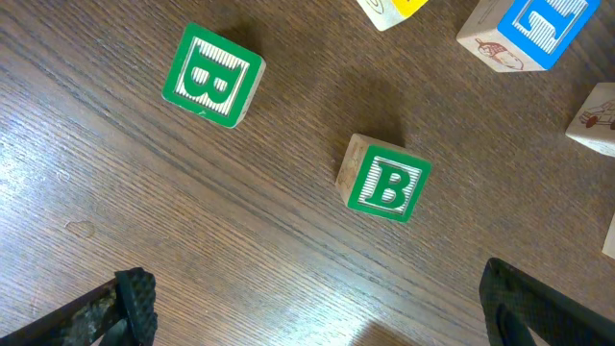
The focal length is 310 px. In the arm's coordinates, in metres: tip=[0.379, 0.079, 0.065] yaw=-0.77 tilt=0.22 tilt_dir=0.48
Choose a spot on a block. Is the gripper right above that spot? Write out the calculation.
Block: pixel (216, 68)
Where the gripper would land: (297, 202)
Offset right in the picture ≈ -0.031 m
Offset up in the picture ≈ 0.065 m
Picture right, in the arm's axes = (cos(yaw), sin(yaw)) = (cos(-0.77), sin(-0.77)) = (0.718, -0.696)
Picture up, in the arm's axes = (-sin(yaw), cos(yaw)) = (0.696, 0.718)
Move = offset right × picture right + offset up × picture up = -0.031 × (0.718, -0.696) + 0.065 × (0.696, 0.718) = (0.023, 0.068) m
New position = tip + move = (0.379, 0.079) + (0.023, 0.068) = (0.402, 0.147) m
Length of the move = √(0.023² + 0.068²) = 0.072 m
Lined up (within 0.02 m)? 0.072 ≥ 0.02, so no
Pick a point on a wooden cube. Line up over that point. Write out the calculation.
Wooden cube: pixel (385, 17)
Where the gripper would land: (297, 202)
Offset right in the picture ≈ 0.037 m
Offset up in the picture ≈ 0.088 m
Picture right, in the arm's axes = (cos(yaw), sin(yaw)) = (cos(-0.77), sin(-0.77)) = (0.718, -0.696)
Picture up, in the arm's axes = (-sin(yaw), cos(yaw)) = (0.696, 0.718)
Move = offset right × picture right + offset up × picture up = 0.037 × (0.718, -0.696) + 0.088 × (0.696, 0.718) = (0.088, 0.037) m
New position = tip + move = (0.379, 0.079) + (0.088, 0.037) = (0.467, 0.116) m
Length of the move = √(0.088² + 0.037²) = 0.095 m
Already lined up (within 0.02 m)? 0.095 ≥ 0.02, so no
